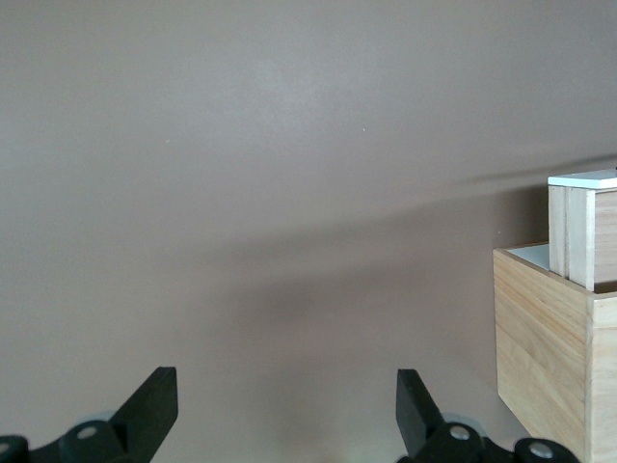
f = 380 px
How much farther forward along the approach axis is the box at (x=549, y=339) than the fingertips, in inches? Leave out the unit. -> 10.9
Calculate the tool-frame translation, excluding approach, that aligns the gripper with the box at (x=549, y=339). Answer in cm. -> right: 29.8, down: 8.7
